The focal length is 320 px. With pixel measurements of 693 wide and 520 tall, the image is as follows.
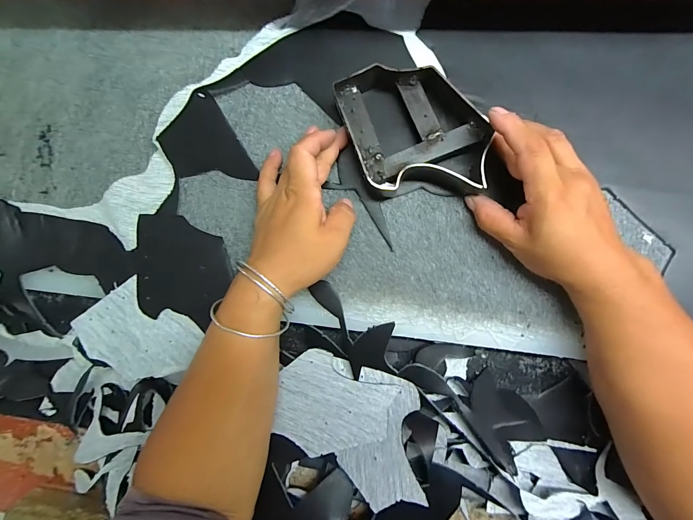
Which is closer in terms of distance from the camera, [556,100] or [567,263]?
[567,263]

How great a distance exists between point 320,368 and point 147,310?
178 mm

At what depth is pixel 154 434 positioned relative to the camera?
25.9cm

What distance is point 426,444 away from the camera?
0.921 feet

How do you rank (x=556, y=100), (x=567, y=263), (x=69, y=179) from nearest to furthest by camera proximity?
(x=567, y=263) → (x=556, y=100) → (x=69, y=179)

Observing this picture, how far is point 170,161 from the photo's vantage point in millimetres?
324

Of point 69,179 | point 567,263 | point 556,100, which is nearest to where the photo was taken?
point 567,263

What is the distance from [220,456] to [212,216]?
0.687 ft

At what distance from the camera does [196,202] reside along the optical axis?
32.4 cm

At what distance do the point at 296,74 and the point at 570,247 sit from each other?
28.4cm

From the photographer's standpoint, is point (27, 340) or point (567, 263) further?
point (27, 340)

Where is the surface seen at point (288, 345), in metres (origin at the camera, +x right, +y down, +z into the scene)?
(-0.061, 0.089, 0.340)

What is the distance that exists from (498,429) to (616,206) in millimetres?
221

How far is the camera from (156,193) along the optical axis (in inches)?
12.64

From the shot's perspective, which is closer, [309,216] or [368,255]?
[309,216]

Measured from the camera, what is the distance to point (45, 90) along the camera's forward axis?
0.34 meters

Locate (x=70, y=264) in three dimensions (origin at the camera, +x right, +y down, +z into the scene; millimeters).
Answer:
(-279, 4, 328)

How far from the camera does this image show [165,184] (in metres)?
0.32

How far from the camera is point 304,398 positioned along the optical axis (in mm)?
315

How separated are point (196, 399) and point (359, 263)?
0.17m

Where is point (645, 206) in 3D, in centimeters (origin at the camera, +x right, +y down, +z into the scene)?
(25.7, -4.6, 27.9)

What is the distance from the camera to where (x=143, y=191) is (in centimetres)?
31.7

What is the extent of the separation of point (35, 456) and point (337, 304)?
35.3 centimetres
